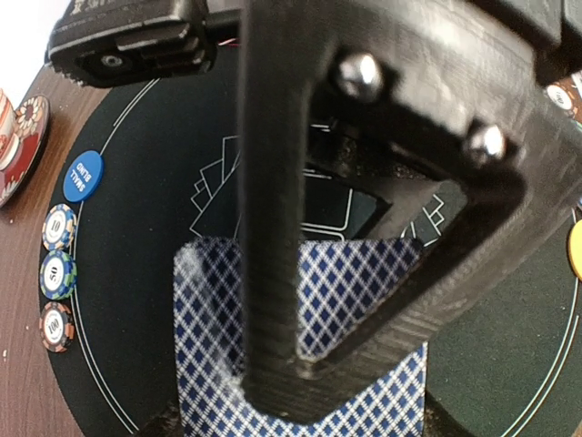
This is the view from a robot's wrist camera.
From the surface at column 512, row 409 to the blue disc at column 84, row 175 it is 359 millimeters.
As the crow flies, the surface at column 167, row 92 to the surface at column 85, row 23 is 197 millimeters.
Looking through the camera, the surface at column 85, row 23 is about 57 millimeters away.
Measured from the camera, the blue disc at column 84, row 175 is 217 millimeters away.
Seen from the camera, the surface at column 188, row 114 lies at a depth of 223 millimeters.
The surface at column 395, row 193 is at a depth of 106 millimeters.
